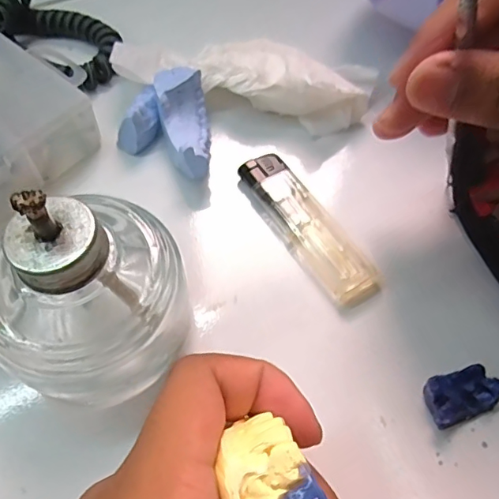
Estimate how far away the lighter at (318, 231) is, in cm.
23.2
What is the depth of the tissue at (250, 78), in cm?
26.3
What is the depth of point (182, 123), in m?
0.23
